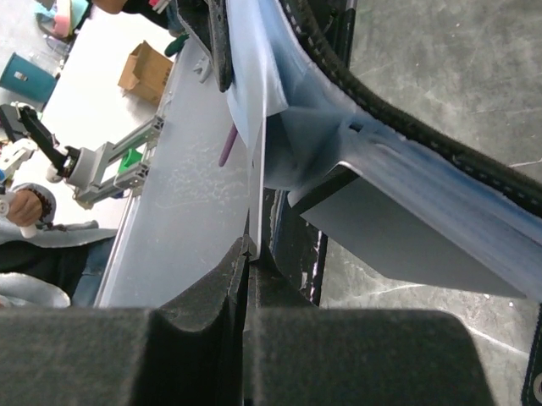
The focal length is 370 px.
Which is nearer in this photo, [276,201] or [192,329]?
[192,329]

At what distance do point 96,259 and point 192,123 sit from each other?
1.714 feet

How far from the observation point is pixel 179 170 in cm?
65.5

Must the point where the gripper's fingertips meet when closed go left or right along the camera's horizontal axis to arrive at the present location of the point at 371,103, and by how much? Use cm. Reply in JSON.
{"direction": "right", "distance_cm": 3.2}

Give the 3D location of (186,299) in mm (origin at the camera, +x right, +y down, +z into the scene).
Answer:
(-20, 22, 85)

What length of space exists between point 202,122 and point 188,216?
0.19m

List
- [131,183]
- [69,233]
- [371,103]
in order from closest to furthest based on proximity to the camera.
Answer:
[371,103], [131,183], [69,233]

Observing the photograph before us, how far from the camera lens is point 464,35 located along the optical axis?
1.034 ft

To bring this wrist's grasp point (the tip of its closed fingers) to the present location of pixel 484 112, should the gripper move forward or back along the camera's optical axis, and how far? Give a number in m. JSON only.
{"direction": "forward", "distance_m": 0.127}

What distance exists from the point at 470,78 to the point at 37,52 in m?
2.98

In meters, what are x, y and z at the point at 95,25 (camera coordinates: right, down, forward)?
(-1.330, -1.340, 2.724)

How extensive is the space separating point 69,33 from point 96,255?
2422 mm

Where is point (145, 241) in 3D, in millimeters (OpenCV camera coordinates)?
(-225, 69, 651)

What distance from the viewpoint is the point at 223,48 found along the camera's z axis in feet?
0.47

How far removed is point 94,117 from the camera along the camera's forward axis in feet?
8.54

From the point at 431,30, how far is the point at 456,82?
75mm

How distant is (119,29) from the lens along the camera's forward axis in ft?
9.30

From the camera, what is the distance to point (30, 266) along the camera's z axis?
0.96 metres

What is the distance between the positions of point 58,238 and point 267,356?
1101mm

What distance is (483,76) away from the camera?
28.8 centimetres

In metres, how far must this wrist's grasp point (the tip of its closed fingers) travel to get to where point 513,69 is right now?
0.25

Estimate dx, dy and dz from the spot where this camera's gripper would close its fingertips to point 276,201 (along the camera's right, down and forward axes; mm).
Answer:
(14, -19, 264)

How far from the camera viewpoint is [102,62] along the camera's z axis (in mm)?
2722

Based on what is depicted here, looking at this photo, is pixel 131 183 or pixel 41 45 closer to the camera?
pixel 131 183

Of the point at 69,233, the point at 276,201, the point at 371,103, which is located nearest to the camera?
the point at 371,103

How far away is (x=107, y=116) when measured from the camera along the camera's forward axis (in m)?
2.67
